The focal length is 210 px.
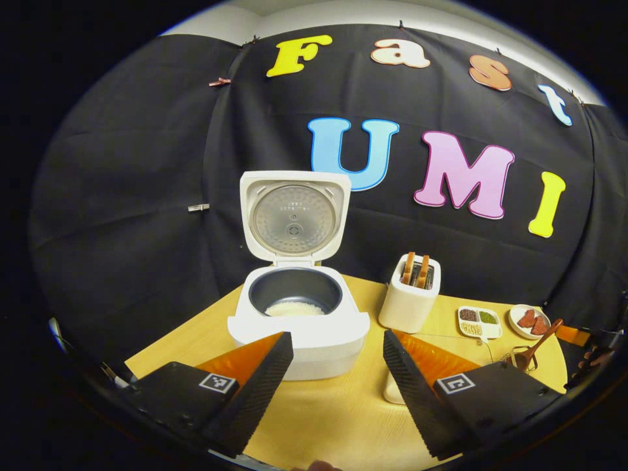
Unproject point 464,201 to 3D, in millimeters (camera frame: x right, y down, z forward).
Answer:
(487, -134, 550)

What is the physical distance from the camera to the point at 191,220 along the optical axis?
84.1 centimetres

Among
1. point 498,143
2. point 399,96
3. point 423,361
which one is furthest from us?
point 399,96

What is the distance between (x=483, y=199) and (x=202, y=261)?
1.21 m

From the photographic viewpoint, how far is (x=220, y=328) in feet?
1.53

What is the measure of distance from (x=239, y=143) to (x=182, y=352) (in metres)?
0.88

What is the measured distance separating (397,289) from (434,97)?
72.1 cm

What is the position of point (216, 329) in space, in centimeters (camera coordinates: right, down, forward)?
(-26.7, 27.6, 46.0)

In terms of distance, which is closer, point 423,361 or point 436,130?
point 423,361

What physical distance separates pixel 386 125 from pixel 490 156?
0.38 metres

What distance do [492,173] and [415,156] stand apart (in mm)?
278

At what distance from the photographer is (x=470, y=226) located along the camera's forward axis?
0.56m

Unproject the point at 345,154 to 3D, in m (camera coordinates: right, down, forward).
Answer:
(0.106, -0.328, 0.683)

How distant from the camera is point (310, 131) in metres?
0.70

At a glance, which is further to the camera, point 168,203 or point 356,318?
point 168,203

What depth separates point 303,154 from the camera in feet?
2.44

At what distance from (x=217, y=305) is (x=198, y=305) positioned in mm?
501

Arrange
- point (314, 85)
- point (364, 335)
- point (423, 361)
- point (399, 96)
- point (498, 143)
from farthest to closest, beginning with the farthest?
1. point (314, 85)
2. point (399, 96)
3. point (498, 143)
4. point (364, 335)
5. point (423, 361)

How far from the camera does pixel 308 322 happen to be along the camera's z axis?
27.5cm

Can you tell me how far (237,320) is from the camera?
27.5 cm

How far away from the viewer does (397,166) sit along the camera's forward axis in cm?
62.6

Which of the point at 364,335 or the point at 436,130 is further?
the point at 436,130

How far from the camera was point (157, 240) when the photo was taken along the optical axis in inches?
27.73
